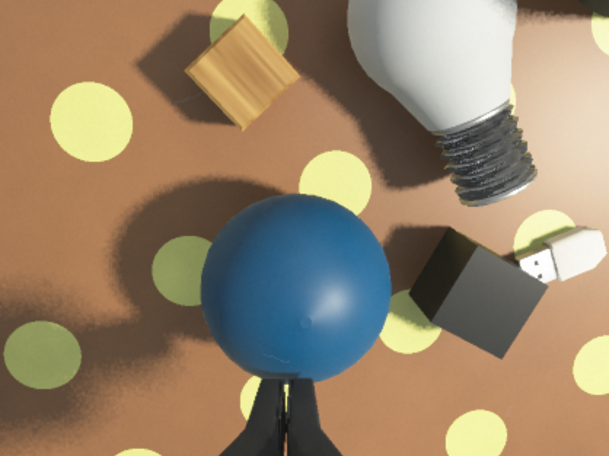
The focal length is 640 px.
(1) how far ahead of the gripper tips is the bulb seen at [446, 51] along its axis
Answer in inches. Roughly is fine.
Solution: 1 inch
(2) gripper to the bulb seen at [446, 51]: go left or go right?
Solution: right
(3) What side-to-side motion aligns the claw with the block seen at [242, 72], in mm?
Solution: left 12 millimetres
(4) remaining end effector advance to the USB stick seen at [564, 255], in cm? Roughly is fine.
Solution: 6 centimetres
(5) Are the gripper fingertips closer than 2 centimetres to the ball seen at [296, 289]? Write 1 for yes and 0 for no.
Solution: 0
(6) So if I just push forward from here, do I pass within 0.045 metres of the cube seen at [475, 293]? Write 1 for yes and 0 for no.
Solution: 0
